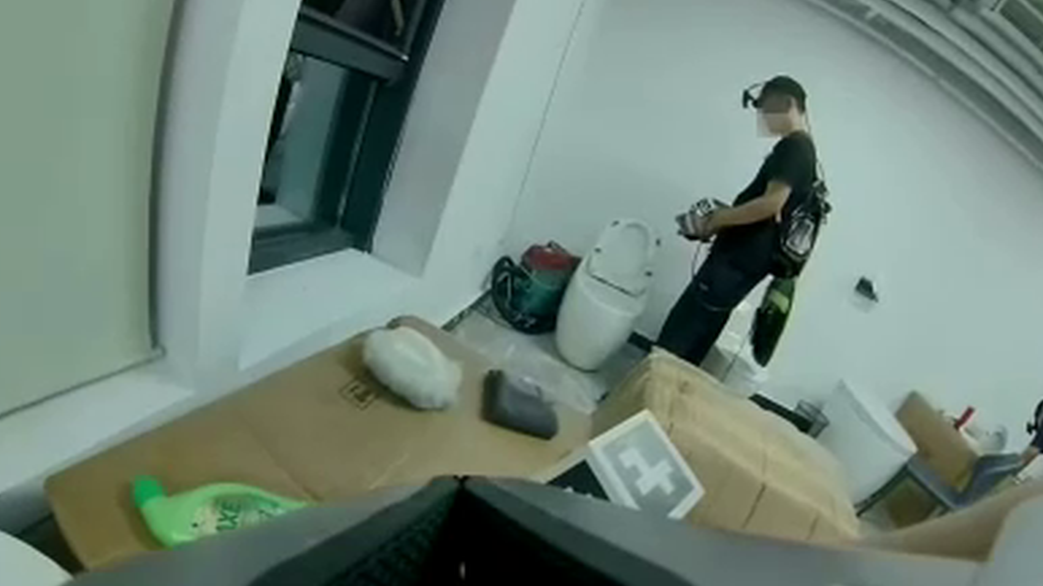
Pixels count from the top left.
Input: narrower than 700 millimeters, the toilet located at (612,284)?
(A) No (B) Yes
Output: (B) Yes
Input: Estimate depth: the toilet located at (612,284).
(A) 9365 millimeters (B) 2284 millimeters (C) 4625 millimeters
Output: (B) 2284 millimeters
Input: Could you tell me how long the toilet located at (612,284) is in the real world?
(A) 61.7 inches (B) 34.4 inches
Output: (B) 34.4 inches
